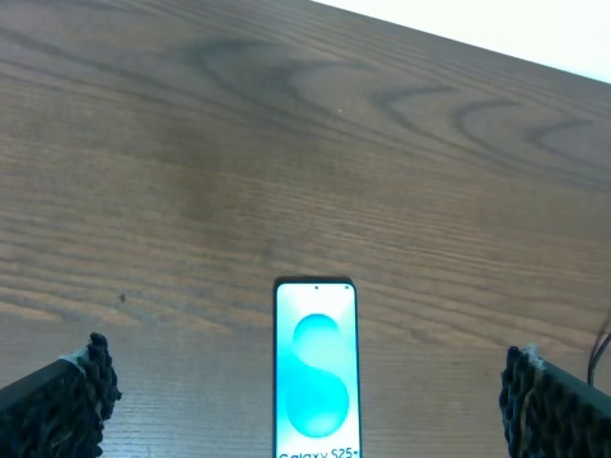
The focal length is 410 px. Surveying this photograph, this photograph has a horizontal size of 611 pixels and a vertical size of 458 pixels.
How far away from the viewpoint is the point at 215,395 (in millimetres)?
336

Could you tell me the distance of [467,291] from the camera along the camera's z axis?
417 millimetres

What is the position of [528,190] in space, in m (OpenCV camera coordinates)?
(0.255, -0.044, 0.465)

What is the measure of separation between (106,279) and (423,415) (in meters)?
0.302

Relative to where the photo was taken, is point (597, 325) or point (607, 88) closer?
point (597, 325)

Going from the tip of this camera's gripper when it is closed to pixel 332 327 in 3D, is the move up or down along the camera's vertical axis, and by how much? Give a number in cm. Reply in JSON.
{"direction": "down", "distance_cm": 5.3}

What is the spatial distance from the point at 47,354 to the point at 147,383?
7.6cm

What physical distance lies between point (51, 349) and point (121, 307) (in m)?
0.057

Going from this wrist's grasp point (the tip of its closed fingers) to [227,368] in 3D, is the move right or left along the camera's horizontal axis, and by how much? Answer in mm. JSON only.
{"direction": "left", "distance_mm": 65}

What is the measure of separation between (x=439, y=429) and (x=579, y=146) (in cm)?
38.0

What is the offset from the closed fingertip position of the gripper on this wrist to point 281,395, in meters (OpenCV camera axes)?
(-0.020, 0.104, 0.247)

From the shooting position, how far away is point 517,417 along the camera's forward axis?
0.094m

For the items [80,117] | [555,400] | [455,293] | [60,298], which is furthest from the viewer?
[455,293]

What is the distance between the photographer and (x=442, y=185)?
0.437 m

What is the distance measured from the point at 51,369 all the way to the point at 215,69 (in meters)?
0.367

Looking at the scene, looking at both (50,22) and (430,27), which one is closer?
(50,22)

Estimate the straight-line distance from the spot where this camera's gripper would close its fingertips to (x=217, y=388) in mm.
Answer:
271

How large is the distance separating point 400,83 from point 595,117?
0.912 feet

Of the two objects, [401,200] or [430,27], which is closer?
[401,200]

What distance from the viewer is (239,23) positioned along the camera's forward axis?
416 mm

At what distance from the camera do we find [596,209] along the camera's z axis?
1.596 ft

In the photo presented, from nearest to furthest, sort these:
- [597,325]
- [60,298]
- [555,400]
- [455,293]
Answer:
[555,400] → [60,298] → [455,293] → [597,325]

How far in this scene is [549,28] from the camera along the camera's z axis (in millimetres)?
459

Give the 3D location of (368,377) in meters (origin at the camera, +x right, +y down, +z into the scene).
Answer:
(0.057, 0.134, 0.371)

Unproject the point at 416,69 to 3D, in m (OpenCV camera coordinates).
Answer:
(0.125, -0.179, 0.461)

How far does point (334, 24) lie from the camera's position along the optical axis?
44.5 centimetres

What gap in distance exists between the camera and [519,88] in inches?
19.56
